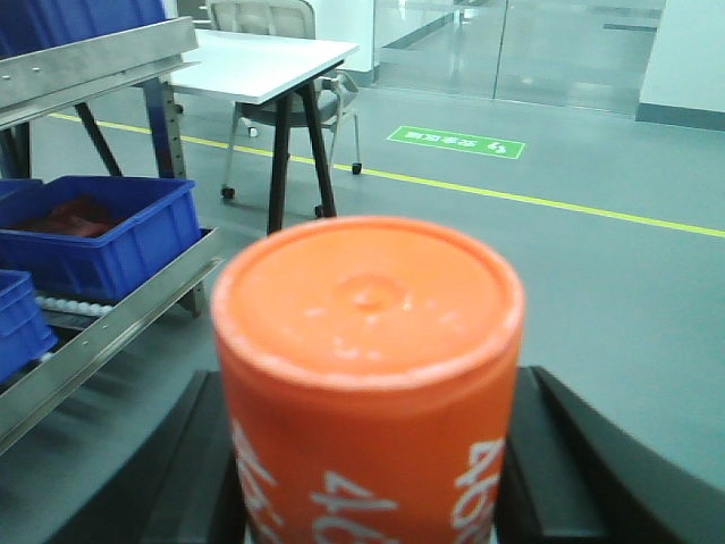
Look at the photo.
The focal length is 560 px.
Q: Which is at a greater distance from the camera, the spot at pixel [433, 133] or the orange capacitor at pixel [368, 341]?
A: spot at pixel [433, 133]
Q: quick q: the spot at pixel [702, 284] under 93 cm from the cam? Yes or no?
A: No.
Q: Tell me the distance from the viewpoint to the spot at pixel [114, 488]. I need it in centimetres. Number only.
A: 7.6
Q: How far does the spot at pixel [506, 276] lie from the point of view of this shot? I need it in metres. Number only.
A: 0.090
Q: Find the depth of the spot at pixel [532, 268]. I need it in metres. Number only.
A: 2.148
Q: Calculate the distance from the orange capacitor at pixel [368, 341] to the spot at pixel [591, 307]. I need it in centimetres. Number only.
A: 202.8
